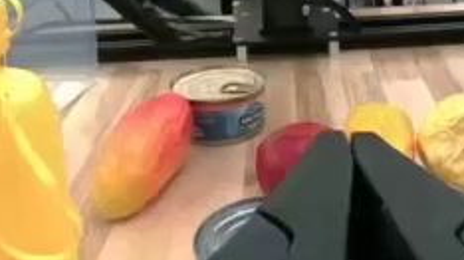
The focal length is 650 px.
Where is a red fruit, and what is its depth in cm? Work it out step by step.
Pixel: (278, 153)
Endpoints: (256, 176), (311, 122)
Apparent span = sqrt((311 - 256)^2 + (176 - 122)^2) = 77 px
Real span: about 5.2 cm
Depth = focal length * real span / apparent span = 650 * 5.2 / 77 = 43.9 cm
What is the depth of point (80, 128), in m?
0.591
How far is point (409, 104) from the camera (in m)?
0.612
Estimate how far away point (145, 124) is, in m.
0.476
